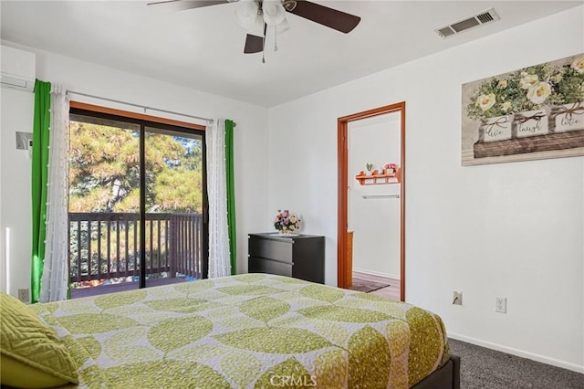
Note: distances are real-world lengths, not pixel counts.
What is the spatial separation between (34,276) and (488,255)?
3812 mm

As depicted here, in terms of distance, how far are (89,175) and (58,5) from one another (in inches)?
67.0

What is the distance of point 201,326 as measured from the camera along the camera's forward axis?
52.8 inches

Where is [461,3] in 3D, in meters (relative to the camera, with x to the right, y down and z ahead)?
(1.15, -1.30, 2.33)

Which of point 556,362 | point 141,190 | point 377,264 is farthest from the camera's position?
point 377,264

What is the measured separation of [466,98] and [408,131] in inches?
23.1

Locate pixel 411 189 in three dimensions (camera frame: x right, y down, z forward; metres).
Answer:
(1.14, -0.05, 3.28)

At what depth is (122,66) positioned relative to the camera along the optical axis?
3.45 m

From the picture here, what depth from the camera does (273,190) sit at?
4.81 meters

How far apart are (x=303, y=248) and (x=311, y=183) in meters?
0.86

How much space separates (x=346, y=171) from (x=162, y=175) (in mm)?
2136

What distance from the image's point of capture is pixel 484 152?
2.78 metres

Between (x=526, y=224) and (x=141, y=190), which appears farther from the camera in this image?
(x=141, y=190)

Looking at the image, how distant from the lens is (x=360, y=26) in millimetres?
2646

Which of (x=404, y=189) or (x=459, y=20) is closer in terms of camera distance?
(x=459, y=20)

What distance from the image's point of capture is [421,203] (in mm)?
3195

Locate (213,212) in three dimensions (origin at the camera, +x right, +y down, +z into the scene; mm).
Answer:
(-945, 216, 4148)

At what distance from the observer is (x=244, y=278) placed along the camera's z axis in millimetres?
2334

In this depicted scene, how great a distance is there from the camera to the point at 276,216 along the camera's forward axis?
4.27 meters

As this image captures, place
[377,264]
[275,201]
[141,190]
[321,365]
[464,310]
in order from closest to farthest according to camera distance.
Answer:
[321,365] < [464,310] < [141,190] < [275,201] < [377,264]

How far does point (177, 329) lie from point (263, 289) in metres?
0.75

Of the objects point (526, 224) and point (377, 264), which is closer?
point (526, 224)

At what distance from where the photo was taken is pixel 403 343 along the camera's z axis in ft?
4.49
